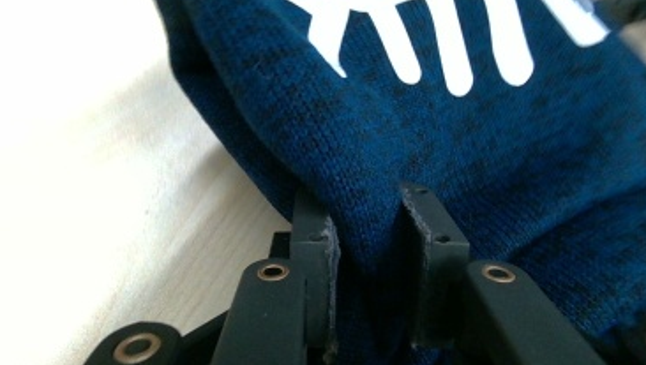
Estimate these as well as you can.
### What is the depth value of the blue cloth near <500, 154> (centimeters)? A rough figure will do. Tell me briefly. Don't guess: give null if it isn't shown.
Approximately 13 cm.

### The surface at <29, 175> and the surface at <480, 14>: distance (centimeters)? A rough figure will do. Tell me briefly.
Around 16 cm.

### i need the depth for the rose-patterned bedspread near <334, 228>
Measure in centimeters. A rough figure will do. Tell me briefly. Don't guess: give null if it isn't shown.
null

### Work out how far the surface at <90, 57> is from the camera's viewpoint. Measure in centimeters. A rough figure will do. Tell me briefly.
The depth is 13 cm.

